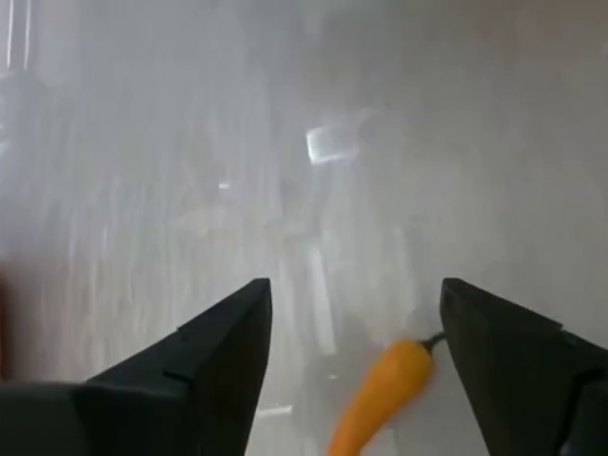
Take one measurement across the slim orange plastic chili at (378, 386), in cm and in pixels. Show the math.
Actual size ≈ 1.6 cm
Endpoints: (366, 376), (403, 406)
Apparent size = √((403 − 366)² + (406 − 376)²) = 48 px
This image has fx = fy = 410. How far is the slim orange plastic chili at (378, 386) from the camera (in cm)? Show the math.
Depth = focal length × actual size ÷ apparent size = 410 × 1.6 ÷ 48 = 13.7 cm
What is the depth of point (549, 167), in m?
0.149
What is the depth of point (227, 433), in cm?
7.3
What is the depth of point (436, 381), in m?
0.141
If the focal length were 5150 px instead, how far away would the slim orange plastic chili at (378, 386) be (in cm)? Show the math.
Depth = focal length × actual size ÷ apparent size = 5150 × 1.6 ÷ 48 = 171.7 cm
